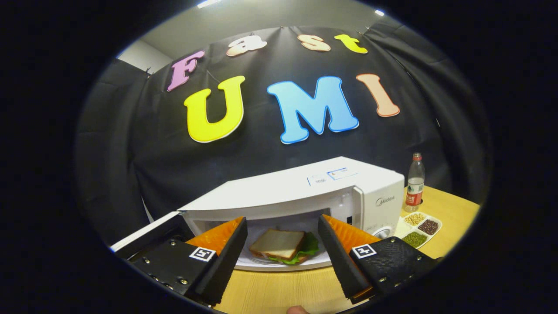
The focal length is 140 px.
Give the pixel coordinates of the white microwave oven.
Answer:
(305, 187)

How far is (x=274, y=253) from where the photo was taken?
0.250 m

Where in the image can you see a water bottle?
[415,179]

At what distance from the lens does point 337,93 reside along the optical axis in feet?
1.635

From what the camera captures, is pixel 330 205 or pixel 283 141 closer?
pixel 330 205

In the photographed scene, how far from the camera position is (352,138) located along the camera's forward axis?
49.6cm

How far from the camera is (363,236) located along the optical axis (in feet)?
0.282

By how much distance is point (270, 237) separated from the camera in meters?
0.320

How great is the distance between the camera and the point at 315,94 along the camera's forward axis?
0.500 m

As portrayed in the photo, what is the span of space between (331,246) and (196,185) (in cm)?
57.0

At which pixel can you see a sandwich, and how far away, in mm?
(284, 246), 272 mm

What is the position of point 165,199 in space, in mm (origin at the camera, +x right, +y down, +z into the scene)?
(-579, 226, 505)

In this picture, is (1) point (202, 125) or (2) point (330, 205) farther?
(1) point (202, 125)

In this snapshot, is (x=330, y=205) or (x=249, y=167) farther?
(x=249, y=167)

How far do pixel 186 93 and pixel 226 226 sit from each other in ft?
2.404

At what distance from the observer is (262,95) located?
503 millimetres

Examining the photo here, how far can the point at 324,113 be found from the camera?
0.499 metres

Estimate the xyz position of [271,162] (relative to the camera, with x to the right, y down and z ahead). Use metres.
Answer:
(-0.032, 0.009, 0.501)

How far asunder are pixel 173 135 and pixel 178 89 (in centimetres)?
31.0

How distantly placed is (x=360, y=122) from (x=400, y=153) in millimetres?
277
